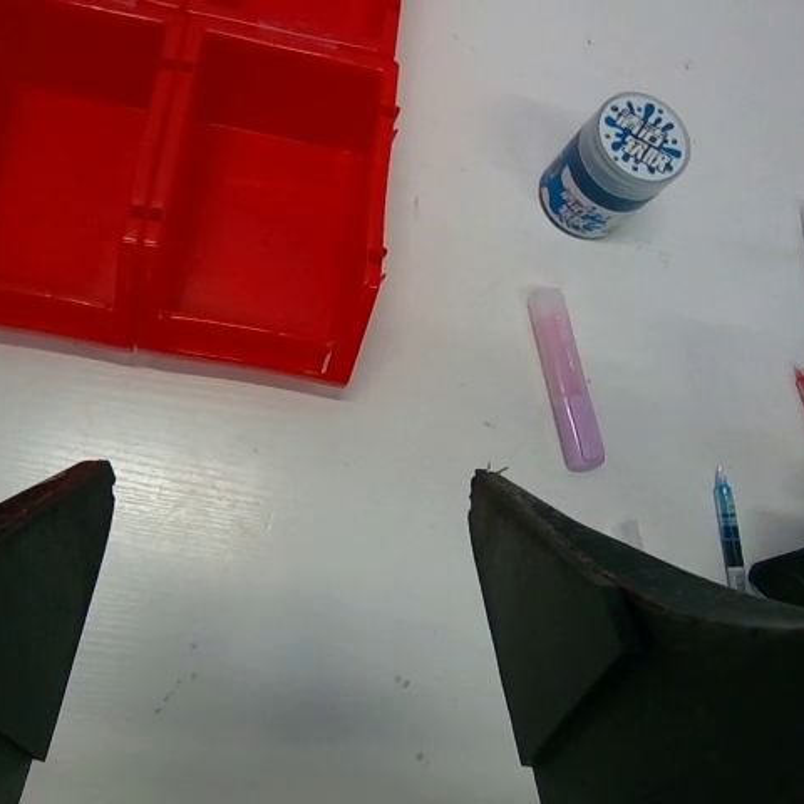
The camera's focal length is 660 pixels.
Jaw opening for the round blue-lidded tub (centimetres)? approximately 6.0 centimeters
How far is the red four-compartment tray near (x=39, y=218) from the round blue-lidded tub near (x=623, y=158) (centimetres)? approximately 34.9 centimeters
